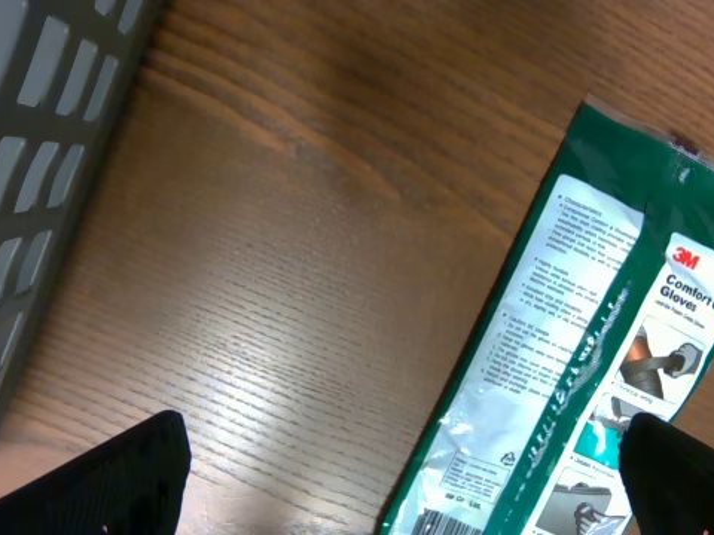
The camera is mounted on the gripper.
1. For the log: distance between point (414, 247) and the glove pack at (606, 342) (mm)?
114 millimetres
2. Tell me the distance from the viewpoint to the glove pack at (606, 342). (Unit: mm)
245 millimetres
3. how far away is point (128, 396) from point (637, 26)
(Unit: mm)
328 millimetres
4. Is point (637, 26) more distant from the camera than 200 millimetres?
yes
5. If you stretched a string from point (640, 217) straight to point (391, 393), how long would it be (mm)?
162 millimetres
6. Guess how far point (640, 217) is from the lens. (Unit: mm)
240 millimetres
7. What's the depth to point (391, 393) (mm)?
262 millimetres
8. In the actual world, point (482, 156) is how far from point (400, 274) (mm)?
75 millimetres
